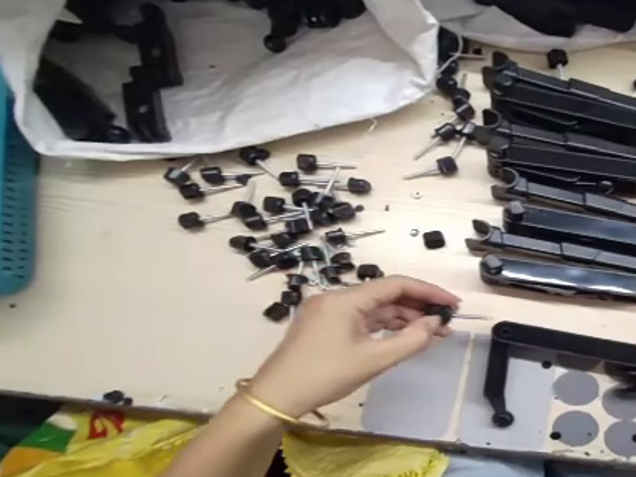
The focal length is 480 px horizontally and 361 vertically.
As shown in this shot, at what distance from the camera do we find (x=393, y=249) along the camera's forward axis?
0.39 meters

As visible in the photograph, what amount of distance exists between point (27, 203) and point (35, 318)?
0.12 m

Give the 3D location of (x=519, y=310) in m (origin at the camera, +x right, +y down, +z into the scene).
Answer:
(0.144, 0.067, 0.334)

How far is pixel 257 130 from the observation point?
1.417ft

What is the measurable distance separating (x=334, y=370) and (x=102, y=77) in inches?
15.82

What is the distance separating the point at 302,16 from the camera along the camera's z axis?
467mm

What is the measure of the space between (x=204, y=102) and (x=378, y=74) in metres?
0.14

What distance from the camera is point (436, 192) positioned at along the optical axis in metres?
0.40

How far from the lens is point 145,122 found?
46.8 cm

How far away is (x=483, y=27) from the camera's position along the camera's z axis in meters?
0.42

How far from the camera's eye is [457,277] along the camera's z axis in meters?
0.36

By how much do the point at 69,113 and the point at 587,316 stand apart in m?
0.44

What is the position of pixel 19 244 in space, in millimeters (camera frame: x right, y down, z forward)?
(-206, 14, 471)

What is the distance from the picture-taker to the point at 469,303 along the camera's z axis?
35.2 cm

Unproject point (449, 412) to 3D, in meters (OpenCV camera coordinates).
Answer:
(0.089, 0.166, 0.329)

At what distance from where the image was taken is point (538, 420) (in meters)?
0.30
